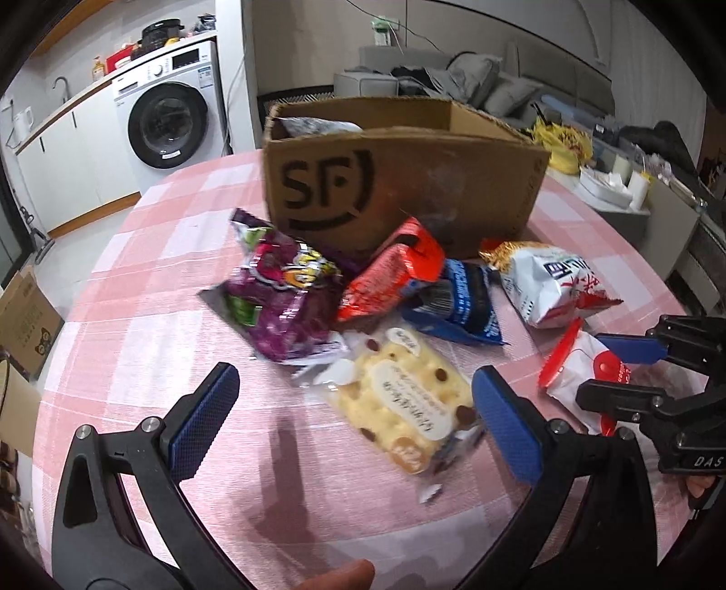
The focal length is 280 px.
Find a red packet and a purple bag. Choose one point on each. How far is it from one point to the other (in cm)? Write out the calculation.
Red packet: at (386, 282), depth ≈ 16.4 cm
Purple bag: at (282, 295), depth ≈ 16.6 cm
Gap across the image ≈ 6.3 cm
Depth gap = 16.6 − 16.4 = 0.2 cm
Total distance = √(gap across the image² + depth gap²) = √(6.3² + 0.2²) = 6.3 cm
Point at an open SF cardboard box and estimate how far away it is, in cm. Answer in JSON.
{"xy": [409, 182], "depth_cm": 19.1}
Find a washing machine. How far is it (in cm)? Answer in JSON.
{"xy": [168, 123], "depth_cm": 130.0}
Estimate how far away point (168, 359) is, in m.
0.182
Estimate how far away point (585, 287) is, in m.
0.145
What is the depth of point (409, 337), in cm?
16.1
